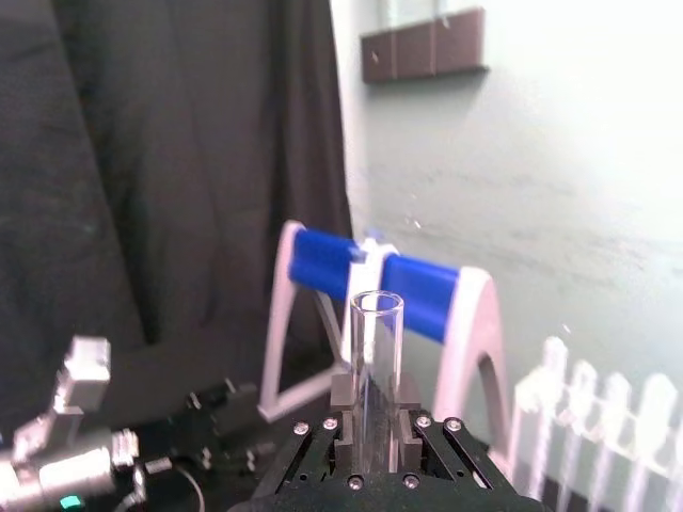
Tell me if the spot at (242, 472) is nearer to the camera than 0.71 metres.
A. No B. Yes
B. Yes

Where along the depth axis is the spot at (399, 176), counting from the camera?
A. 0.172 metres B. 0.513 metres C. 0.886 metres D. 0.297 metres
C. 0.886 metres

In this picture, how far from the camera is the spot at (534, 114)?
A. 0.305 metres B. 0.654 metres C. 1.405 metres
B. 0.654 metres

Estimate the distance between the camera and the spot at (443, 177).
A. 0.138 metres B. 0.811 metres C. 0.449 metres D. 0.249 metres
B. 0.811 metres

